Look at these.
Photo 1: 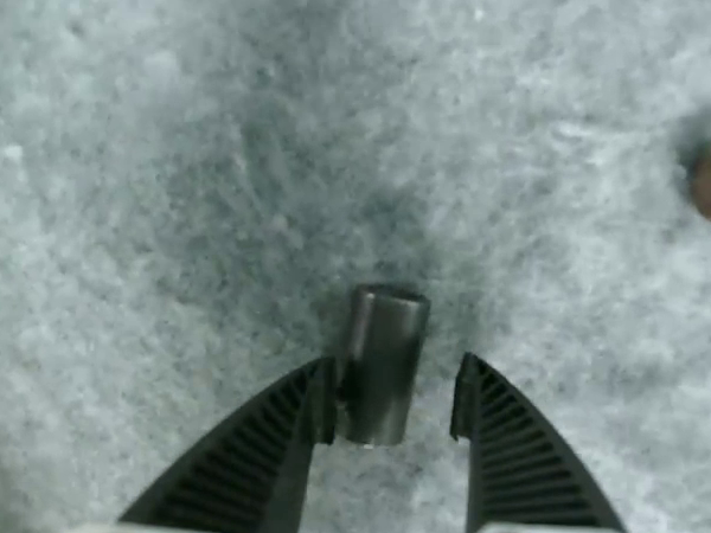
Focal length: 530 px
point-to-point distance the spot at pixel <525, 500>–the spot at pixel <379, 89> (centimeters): 9.1
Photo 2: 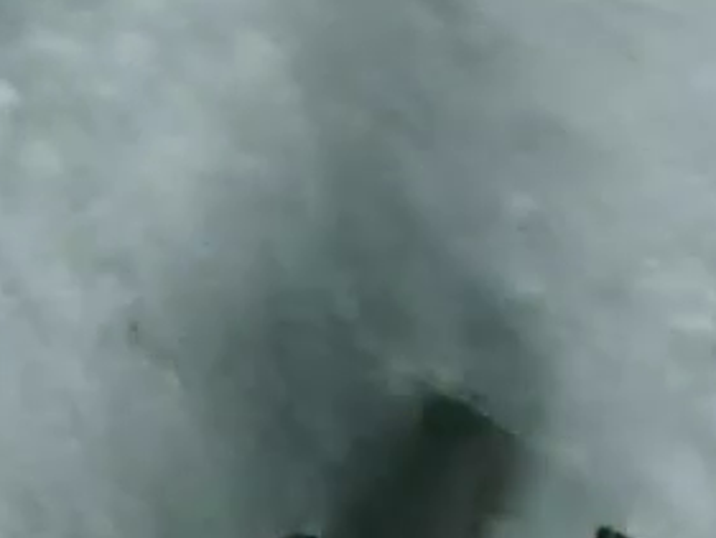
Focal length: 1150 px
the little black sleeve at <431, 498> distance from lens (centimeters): 17.7
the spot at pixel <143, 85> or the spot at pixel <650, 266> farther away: spot at pixel <143, 85>
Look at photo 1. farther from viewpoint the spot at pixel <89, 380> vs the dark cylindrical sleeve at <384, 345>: spot at pixel <89, 380>
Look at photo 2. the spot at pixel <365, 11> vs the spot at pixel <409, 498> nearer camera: spot at pixel <409, 498>
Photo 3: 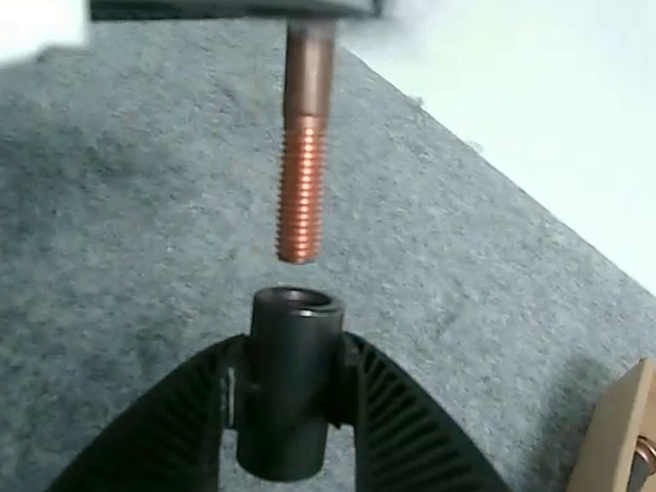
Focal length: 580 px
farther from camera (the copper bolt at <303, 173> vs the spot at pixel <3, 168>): spot at pixel <3, 168>
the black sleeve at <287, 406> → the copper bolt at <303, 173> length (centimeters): 4.7
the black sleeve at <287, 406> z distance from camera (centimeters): 11.9
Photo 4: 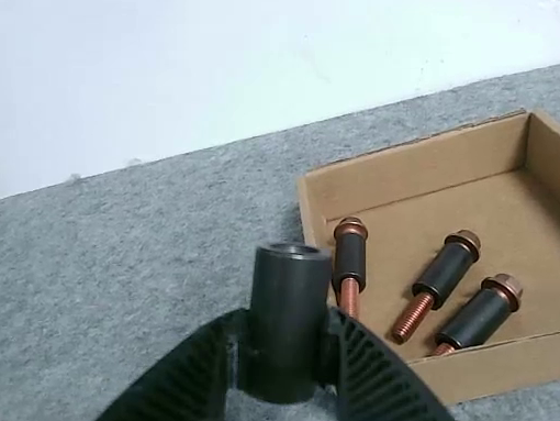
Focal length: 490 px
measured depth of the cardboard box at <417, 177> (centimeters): 31.2
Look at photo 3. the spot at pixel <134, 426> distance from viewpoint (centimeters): 9.4
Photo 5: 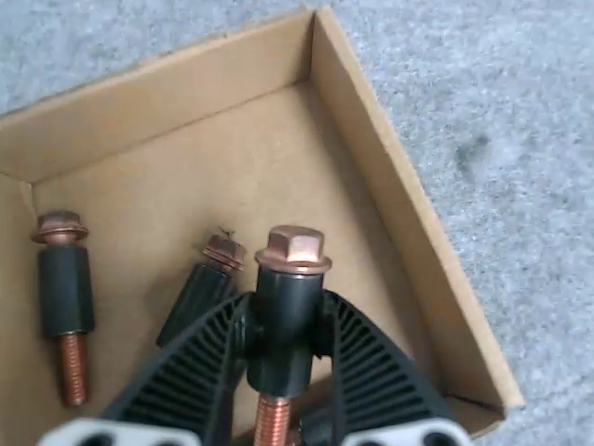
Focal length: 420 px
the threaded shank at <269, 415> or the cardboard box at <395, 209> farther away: cardboard box
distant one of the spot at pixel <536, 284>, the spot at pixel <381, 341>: spot at pixel <536, 284>
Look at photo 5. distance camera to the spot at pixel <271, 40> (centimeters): 17.1
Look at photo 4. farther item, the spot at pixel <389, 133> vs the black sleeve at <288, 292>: spot at pixel <389, 133>
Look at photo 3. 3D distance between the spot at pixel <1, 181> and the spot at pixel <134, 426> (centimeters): 20.2
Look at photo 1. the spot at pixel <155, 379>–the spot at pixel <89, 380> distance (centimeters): 2.0
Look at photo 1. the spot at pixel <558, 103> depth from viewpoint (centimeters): 11.6
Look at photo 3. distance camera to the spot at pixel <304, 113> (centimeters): 11.0
